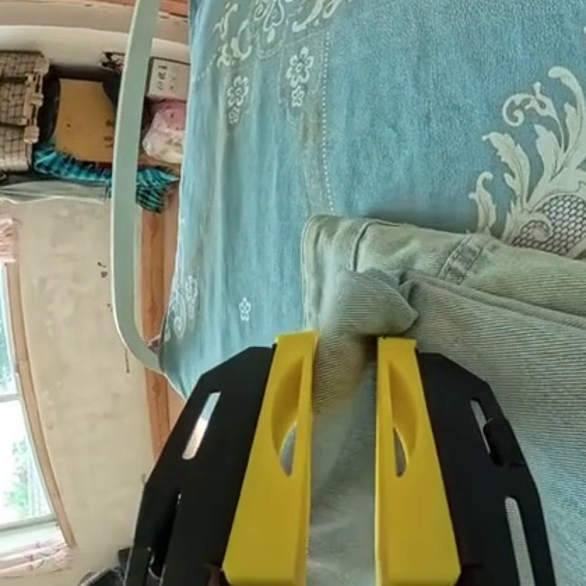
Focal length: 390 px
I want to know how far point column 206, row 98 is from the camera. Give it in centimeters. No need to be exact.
It's 42 cm away.
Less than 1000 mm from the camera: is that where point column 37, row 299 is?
No
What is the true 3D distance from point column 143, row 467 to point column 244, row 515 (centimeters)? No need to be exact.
Estimated: 308 cm.
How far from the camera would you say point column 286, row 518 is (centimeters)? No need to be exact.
About 6 cm from the camera.
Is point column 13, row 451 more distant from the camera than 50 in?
Yes
